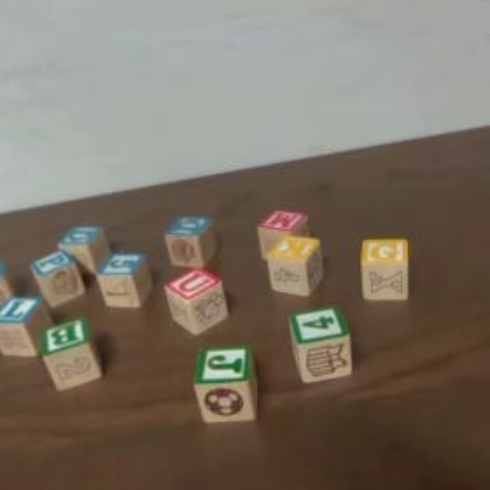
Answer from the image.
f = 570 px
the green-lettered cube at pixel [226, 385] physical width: 3.3 cm
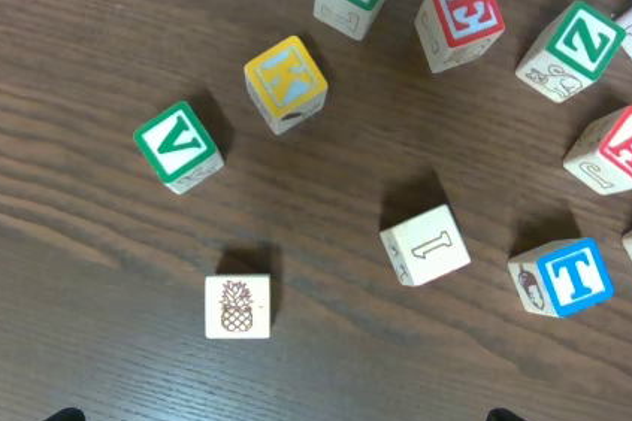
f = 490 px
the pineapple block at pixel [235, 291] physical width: 3.0 cm
